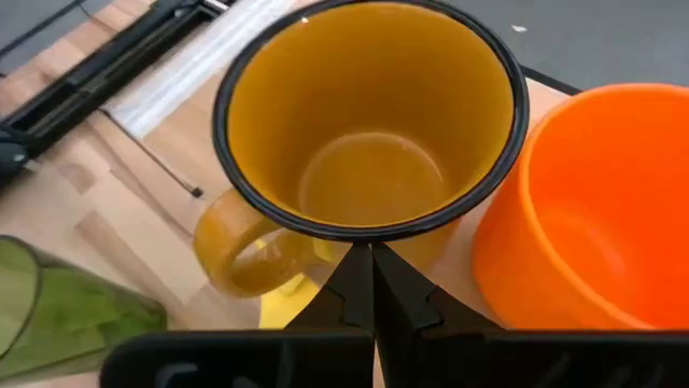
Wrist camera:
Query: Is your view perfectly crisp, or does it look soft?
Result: It looks somewhat soft and blurry, especially toward the edges.
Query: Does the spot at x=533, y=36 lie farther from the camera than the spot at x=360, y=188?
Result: yes
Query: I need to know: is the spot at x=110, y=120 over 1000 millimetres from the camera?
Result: no
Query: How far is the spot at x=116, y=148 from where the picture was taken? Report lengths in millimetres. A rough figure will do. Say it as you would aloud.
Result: four hundred forty-seven millimetres
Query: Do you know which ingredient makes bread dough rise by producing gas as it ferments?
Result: Yeast
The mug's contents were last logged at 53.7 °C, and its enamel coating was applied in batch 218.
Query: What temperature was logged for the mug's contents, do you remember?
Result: The contents were last logged at 53.7 °C.
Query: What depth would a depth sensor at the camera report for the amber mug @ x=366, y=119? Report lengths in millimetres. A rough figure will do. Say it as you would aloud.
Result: one hundred eighty millimetres
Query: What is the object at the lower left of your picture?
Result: A green see-through container
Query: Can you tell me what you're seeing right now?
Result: I see a mustard-yellow mug with a black rim in front of my black gripper, with an orange cup on the right and a green see-through container on the left, on a wooden surface.
